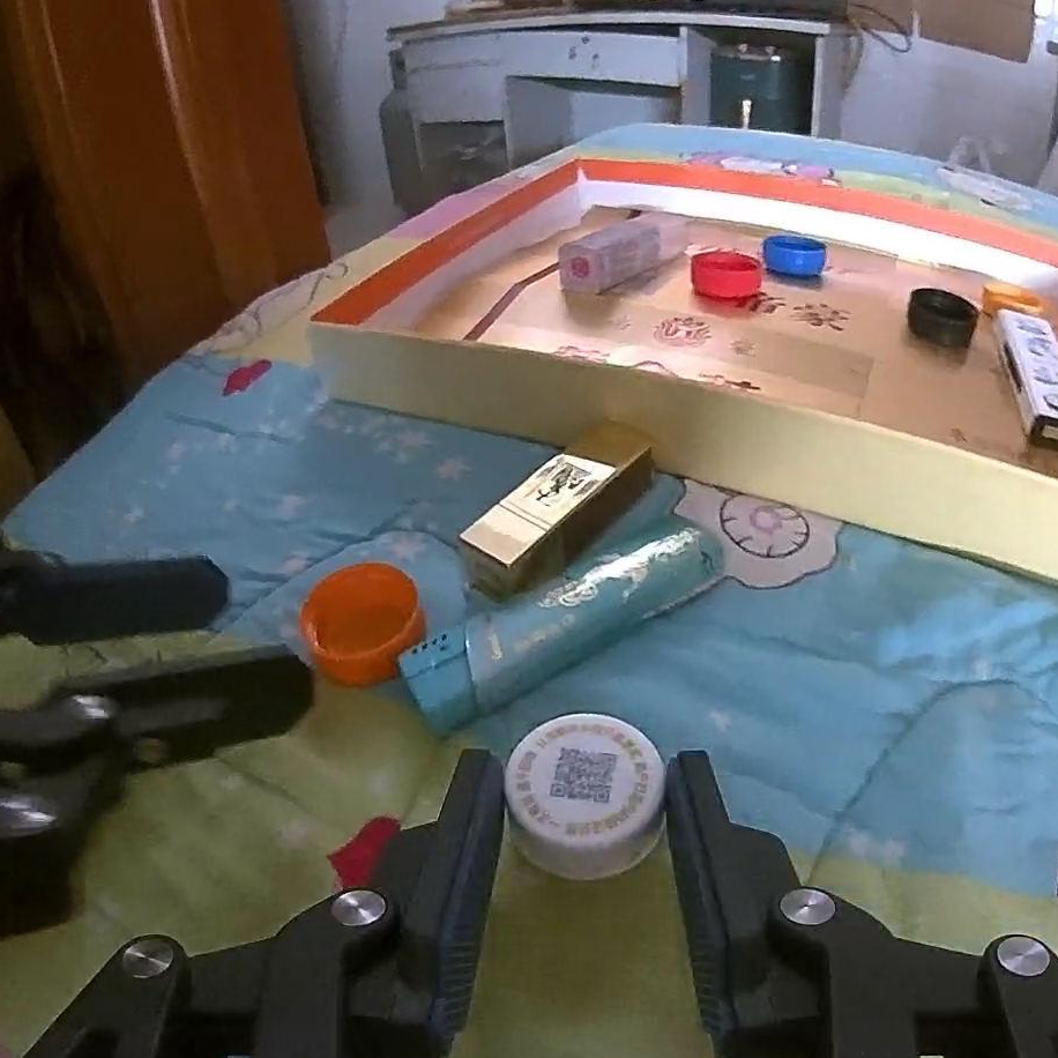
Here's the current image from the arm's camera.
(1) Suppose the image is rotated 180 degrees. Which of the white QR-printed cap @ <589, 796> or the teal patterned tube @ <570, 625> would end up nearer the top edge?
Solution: The white QR-printed cap.
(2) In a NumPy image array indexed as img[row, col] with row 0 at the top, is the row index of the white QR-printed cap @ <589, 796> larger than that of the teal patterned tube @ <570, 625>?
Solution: Yes.
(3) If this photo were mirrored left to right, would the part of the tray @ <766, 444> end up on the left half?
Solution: Yes.
